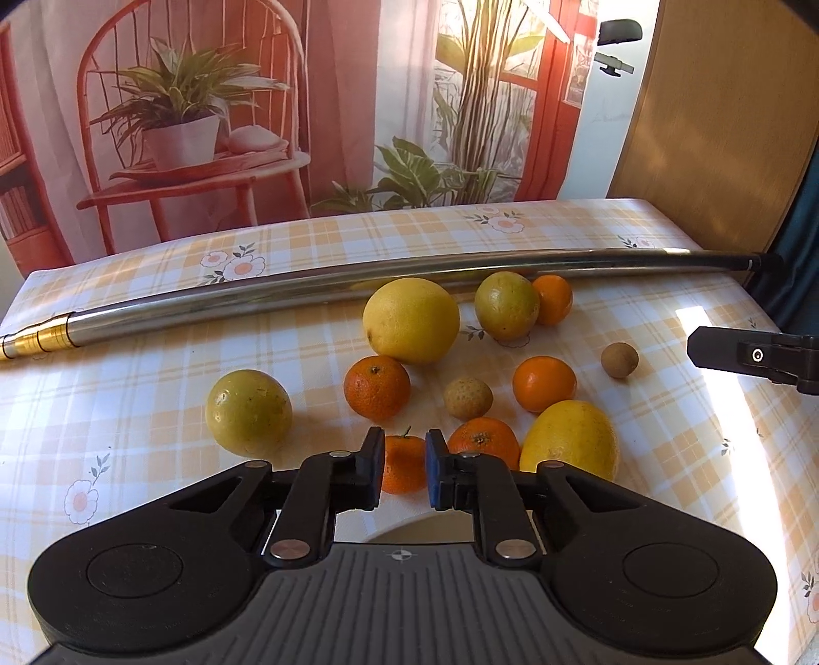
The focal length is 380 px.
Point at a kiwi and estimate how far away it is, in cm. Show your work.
Pixel: (467, 398)
Edge pixels: (445, 404), (491, 391)
Apparent size = √((491 - 445)² + (404 - 391)²) = 48 px
Actual size ≈ 2.8 cm
Distance = focal length · actual size / apparent size = 380 · 2.8 / 48 = 22.2 cm
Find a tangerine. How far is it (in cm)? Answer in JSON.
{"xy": [544, 382], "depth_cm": 21.6}
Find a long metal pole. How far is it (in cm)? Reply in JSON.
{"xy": [353, 280], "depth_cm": 27.2}
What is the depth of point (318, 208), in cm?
68.0
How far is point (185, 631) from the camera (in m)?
0.035
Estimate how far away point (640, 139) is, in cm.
47.2
